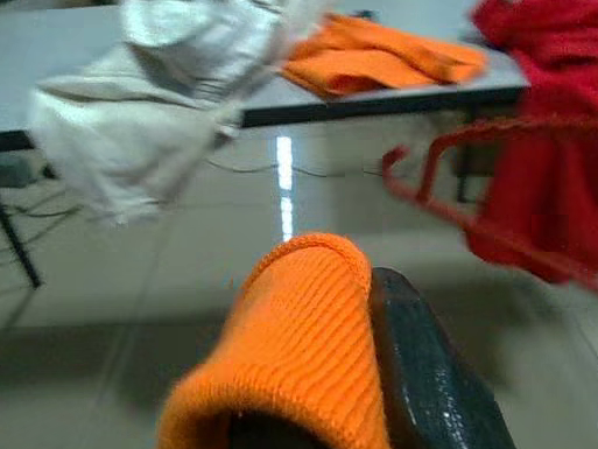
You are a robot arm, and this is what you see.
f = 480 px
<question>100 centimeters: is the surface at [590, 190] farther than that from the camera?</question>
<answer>Nope</answer>
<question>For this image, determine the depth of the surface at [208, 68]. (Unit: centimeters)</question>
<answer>Approximately 46.3 centimeters</answer>
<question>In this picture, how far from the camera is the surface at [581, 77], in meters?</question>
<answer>Approximately 0.476 meters</answer>
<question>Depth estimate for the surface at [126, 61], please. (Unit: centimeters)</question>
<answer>Approximately 47.7 centimeters</answer>
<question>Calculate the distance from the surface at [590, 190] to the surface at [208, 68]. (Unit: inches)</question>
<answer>Approximately 17.4 inches</answer>
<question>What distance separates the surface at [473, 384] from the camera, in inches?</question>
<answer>Approximately 2.4 inches</answer>
